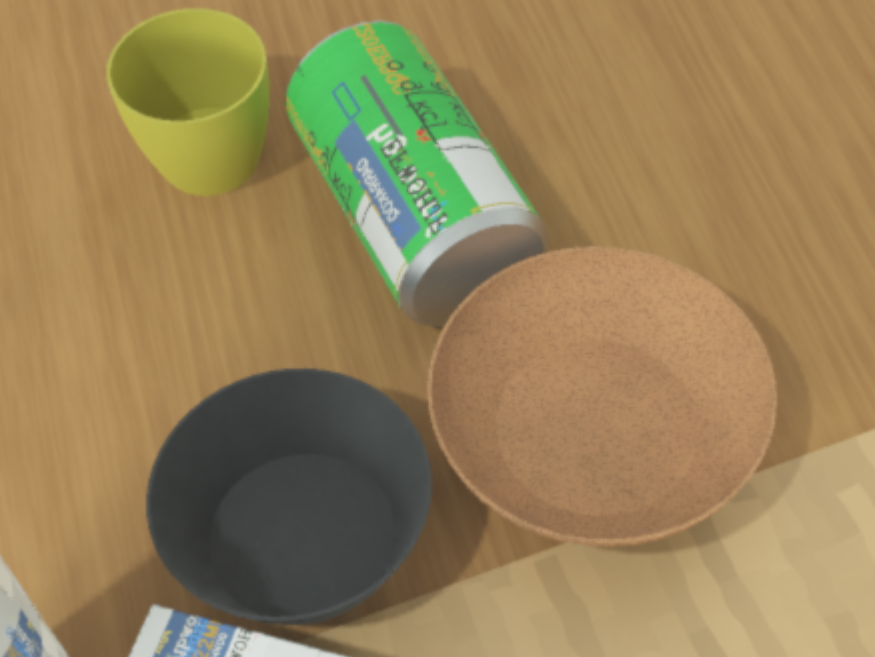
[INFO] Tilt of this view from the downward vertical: 34 deg
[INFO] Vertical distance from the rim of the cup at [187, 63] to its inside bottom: 5cm
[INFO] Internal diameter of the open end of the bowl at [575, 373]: 13cm
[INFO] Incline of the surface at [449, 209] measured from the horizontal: 10 deg
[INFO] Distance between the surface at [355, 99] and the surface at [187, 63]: 10cm
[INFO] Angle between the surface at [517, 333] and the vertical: 48 deg
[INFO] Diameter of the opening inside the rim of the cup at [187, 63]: 6cm
